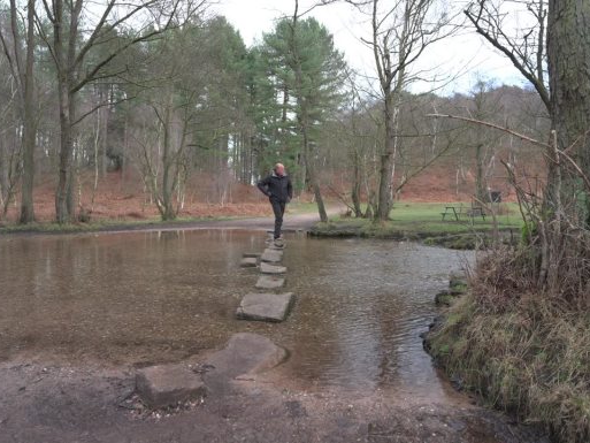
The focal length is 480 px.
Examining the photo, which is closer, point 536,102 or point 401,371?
point 401,371

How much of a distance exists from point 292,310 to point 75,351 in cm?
270

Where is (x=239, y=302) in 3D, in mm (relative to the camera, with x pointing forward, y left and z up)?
(6424, 742, -1078)

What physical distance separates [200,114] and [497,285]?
23.2 m

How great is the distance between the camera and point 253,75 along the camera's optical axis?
45424 millimetres

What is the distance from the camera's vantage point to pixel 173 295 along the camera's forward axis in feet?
22.1

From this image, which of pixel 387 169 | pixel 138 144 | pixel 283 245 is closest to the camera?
pixel 283 245

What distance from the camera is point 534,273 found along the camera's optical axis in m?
4.30

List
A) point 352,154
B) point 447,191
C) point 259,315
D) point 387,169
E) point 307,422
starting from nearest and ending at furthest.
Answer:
point 307,422 < point 259,315 < point 387,169 < point 352,154 < point 447,191

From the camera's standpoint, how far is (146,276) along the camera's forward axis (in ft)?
26.8

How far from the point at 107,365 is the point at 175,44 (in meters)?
20.1

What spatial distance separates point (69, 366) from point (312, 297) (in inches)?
141

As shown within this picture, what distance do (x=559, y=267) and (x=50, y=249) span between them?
11.4 meters

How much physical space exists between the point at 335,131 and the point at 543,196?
20999mm

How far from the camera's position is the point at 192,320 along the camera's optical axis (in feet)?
18.1

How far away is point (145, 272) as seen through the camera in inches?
340

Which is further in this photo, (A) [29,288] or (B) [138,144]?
(B) [138,144]

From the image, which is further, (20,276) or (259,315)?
(20,276)

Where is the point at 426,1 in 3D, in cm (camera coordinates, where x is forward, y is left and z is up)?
(1761, -470, 791)

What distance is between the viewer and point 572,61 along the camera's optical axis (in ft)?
14.9

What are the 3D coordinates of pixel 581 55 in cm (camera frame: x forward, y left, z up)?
(450, -259, 150)

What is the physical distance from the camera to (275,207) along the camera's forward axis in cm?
1203

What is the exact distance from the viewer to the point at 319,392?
372 cm
